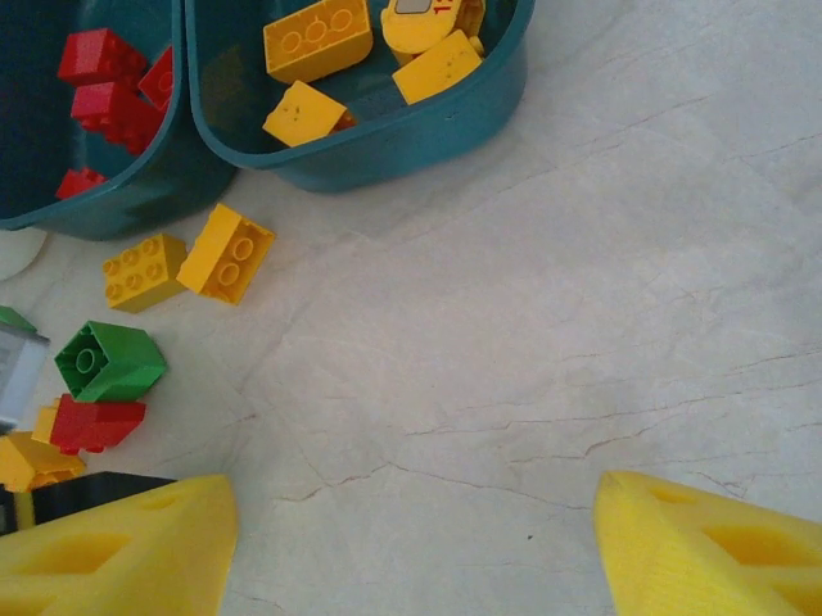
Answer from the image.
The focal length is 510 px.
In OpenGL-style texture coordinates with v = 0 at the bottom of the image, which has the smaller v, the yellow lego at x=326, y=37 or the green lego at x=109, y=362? the green lego
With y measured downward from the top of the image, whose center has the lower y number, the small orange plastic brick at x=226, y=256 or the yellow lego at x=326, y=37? the yellow lego
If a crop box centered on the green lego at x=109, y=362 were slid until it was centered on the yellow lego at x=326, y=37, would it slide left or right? right
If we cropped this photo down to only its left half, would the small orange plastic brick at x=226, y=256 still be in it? yes
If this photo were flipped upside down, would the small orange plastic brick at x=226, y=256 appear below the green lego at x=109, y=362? yes
